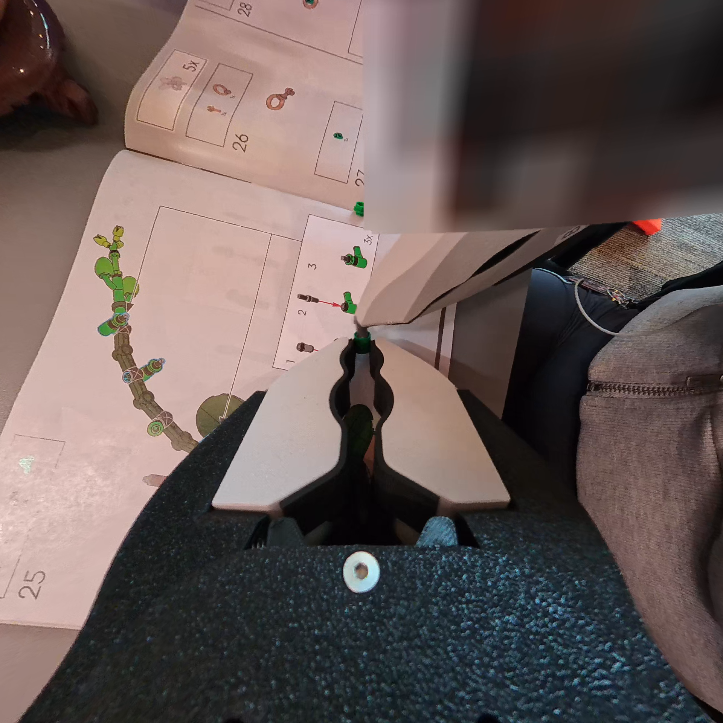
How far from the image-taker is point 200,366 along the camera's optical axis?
5.36 inches

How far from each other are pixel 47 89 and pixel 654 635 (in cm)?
41.9

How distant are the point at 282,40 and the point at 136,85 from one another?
86 millimetres

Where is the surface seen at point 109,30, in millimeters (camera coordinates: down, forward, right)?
(-173, 159, -132)

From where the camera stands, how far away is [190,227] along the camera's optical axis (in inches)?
5.78

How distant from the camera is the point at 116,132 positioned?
0.492 ft

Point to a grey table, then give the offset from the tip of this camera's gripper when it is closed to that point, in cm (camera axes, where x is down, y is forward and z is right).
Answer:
(31, 176), offset (-7.6, -0.5, -15.1)

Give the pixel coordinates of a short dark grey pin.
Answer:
[362, 332]

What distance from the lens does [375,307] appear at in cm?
11.3

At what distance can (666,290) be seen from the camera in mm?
367

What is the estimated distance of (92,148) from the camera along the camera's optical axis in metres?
0.146

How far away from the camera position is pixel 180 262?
14.3 cm

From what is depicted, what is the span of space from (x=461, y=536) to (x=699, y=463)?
17.3 cm

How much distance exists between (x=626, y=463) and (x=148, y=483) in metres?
0.253

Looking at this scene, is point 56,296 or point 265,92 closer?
point 56,296

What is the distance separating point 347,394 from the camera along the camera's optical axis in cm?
10.5

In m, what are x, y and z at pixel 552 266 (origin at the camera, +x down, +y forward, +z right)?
(-0.141, 0.450, 0.284)

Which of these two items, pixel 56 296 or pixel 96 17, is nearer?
pixel 56 296

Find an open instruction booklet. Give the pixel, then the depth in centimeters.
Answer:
[188, 250], 14.5 centimeters

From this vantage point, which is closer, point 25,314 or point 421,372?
point 421,372
